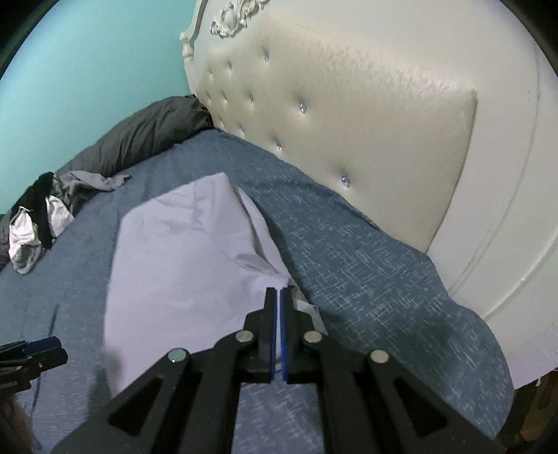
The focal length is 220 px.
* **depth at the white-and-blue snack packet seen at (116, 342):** not visible
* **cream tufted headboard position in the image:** (349, 115)
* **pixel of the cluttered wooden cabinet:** no cluttered wooden cabinet visible
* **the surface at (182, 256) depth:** 21.9 centimeters
